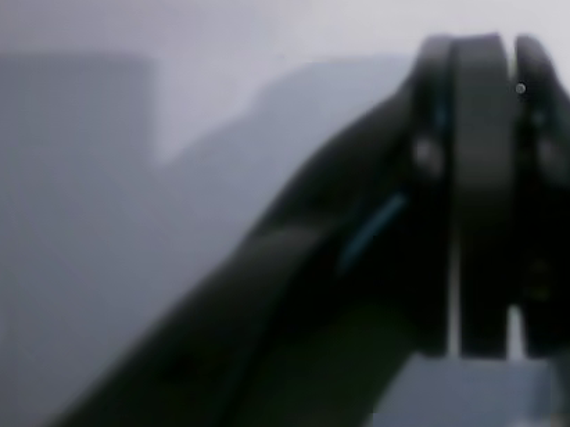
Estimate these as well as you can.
pixel (275, 162) vs pixel (427, 104) farther: Pixel (275, 162).
pixel (32, 51)–pixel (266, 13) distance: 5 centimeters.
closer to camera (pixel (501, 7) vs pixel (32, 51)): Pixel (501, 7).
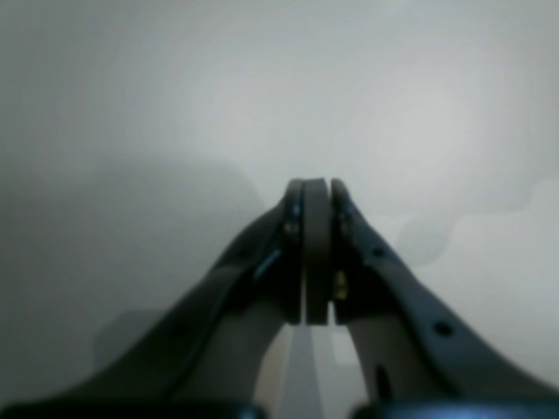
pixel (175, 160) vs pixel (297, 228) farther: Pixel (175, 160).
pixel (98, 31)–pixel (395, 109) distance: 13 centimeters.
closer to camera (pixel (98, 31) vs pixel (523, 246)): Pixel (523, 246).
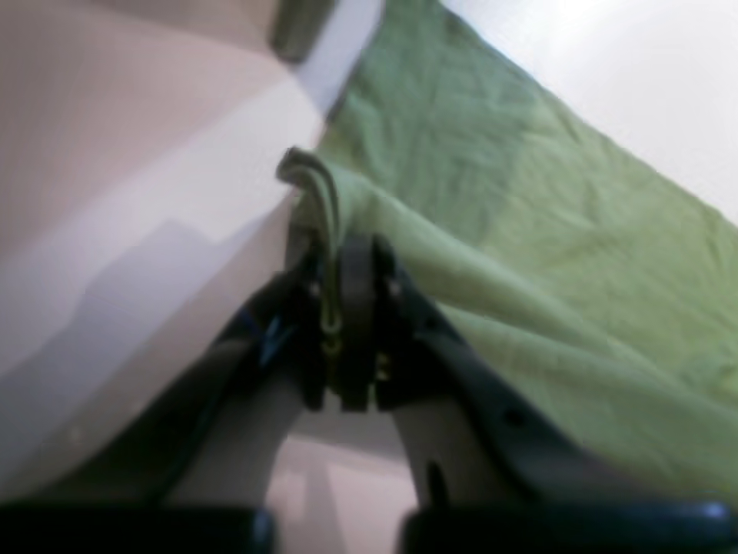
pixel (608, 89) vs pixel (314, 515) farther: Pixel (608, 89).
pixel (1, 312)–pixel (87, 120) distance: 11 centimeters.
closer to camera (pixel (462, 75) vs pixel (241, 149)): Pixel (241, 149).
